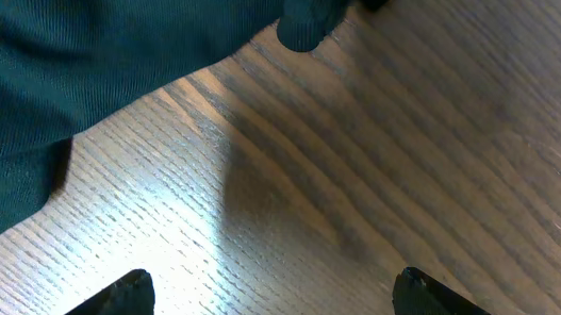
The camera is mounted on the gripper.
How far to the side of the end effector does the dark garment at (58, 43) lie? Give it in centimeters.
Around 7.5 cm to the left.
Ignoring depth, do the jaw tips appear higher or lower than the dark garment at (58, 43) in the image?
The jaw tips are lower in the image.
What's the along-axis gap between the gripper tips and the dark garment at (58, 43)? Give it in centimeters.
About 5.5 cm along the axis.
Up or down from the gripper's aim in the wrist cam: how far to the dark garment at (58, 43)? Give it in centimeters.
Approximately 5.8 cm up.
